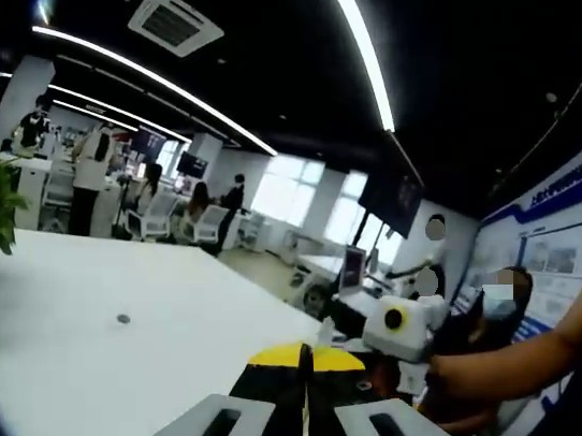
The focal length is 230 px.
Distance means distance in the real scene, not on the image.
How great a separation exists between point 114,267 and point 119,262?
0.055 meters

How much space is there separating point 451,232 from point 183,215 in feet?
14.352

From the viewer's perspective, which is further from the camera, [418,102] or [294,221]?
[294,221]

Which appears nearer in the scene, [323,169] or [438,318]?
[438,318]

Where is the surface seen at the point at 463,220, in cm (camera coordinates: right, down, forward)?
(321.3, -1.5, 337.5)

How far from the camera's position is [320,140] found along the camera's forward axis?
4092 millimetres

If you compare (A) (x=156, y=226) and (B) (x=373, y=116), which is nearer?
(A) (x=156, y=226)

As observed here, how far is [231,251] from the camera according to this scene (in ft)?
13.086

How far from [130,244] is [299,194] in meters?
4.274

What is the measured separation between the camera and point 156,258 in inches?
34.18

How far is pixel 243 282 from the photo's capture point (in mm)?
1023

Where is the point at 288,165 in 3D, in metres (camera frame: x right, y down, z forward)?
(-0.072, -1.230, 5.288)

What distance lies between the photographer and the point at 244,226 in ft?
14.310

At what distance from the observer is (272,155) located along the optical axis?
555.4 centimetres

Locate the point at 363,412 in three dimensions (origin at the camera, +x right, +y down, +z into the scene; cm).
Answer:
(2.0, 5.5, 4.4)

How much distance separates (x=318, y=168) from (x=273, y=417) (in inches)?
200.06

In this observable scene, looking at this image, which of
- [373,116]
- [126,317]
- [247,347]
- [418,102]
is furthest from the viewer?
[373,116]

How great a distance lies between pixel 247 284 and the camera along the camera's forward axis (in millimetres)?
1030

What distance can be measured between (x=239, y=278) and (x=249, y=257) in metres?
3.136

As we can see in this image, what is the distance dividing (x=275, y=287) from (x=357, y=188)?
2.645m

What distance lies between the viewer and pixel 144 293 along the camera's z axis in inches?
22.59

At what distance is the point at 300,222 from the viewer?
15.800 feet

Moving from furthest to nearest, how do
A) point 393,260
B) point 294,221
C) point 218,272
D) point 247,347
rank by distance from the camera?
point 294,221 → point 393,260 → point 218,272 → point 247,347
